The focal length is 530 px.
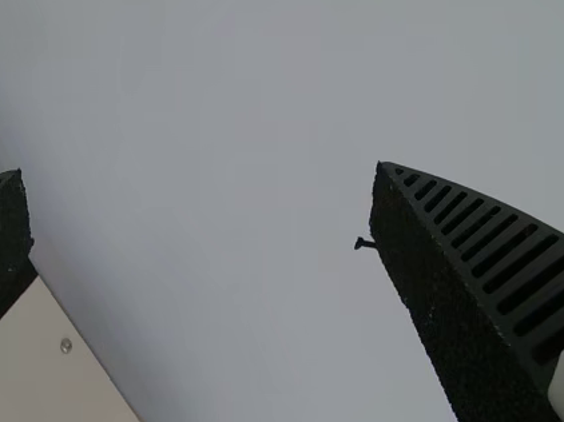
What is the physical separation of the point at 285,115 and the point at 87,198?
201 mm

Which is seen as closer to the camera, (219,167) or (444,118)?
(444,118)

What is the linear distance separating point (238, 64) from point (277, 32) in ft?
0.12

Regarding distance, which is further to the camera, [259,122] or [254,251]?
[254,251]

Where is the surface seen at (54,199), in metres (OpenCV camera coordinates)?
(-0.211, -0.010, 0.469)

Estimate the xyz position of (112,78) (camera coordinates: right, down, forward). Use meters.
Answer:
(-0.133, -0.105, 0.399)

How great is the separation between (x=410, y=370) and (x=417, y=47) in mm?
305

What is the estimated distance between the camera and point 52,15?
14.83 inches

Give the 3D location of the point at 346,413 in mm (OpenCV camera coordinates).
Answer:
(66, 210, 562)

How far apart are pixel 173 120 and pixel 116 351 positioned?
28.9cm

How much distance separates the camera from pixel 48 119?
0.42 meters

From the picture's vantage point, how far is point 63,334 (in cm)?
48.3

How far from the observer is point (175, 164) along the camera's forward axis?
433 mm

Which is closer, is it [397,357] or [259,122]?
[259,122]

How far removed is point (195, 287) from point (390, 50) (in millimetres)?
281

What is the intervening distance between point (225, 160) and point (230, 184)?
0.02 meters

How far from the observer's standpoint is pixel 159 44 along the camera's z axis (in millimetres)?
378

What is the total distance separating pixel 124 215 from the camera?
1.539 ft

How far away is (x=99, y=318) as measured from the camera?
54.2 cm

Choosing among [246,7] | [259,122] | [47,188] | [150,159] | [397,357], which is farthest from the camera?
[397,357]

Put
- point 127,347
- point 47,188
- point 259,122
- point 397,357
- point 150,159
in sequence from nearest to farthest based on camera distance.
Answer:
point 259,122
point 150,159
point 47,188
point 397,357
point 127,347

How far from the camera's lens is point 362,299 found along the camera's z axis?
478 millimetres

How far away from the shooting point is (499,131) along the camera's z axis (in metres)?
0.38
